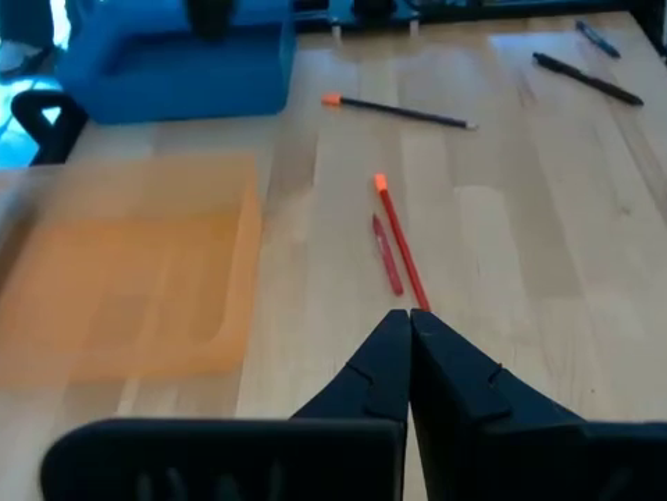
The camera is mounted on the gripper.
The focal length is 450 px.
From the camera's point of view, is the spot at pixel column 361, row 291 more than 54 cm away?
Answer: no
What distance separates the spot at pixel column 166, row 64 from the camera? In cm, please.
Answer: Close to 62.4 cm.
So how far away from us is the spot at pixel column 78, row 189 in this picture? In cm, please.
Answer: The depth is 45.3 cm.
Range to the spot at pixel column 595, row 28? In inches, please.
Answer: It's roughly 22.6 in from the lens.
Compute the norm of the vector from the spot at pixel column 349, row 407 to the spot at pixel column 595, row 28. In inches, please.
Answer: The distance is about 27.4 in.
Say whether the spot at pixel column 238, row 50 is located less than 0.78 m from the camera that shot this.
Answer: yes
